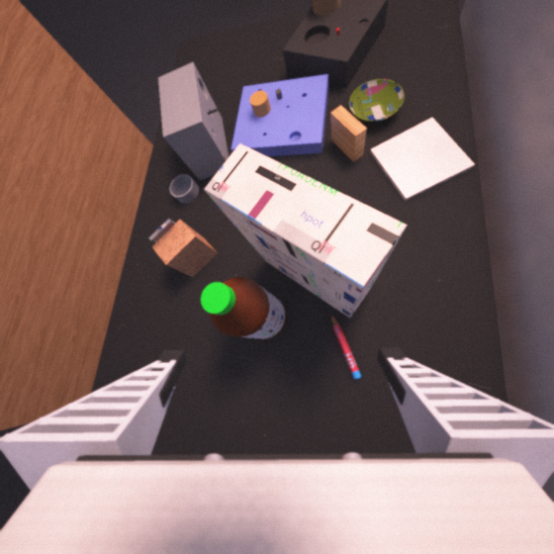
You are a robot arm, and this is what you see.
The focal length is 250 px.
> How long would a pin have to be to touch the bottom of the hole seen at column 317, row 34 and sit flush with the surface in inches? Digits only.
0.5
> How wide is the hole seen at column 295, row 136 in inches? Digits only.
0.9
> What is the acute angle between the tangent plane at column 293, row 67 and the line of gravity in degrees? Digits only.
0
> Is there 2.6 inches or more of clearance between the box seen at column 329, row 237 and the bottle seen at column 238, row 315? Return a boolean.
false
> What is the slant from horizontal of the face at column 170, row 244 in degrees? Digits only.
0
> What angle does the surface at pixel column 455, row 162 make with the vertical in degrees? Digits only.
90
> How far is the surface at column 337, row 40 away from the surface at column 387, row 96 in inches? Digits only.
5.5
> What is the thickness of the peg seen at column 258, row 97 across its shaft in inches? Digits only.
1.3
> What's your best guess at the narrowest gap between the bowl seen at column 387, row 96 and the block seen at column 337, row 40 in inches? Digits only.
1.4
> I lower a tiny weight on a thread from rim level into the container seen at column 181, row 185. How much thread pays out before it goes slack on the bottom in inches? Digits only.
0.8
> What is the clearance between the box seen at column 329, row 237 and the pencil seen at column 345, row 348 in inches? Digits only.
0.4
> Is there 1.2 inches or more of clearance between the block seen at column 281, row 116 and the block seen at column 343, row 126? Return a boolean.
false
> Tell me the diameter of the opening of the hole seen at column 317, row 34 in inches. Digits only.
1.9
